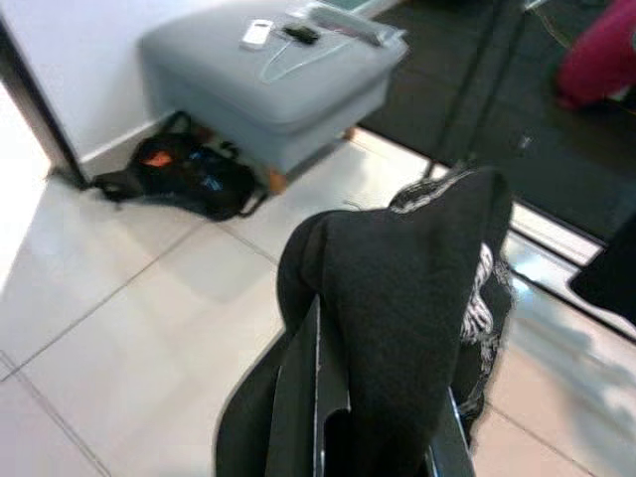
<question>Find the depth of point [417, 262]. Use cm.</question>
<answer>Estimated at 8.5 centimetres.</answer>
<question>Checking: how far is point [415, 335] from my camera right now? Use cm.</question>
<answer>Close to 7.3 centimetres.</answer>
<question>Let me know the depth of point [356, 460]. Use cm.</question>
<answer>I'd say 6.8 centimetres.</answer>
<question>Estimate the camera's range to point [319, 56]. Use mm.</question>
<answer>Around 994 millimetres.</answer>
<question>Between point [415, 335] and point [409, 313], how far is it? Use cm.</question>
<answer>It comes to 0.5 centimetres.</answer>
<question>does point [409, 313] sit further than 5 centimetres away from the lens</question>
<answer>Yes</answer>
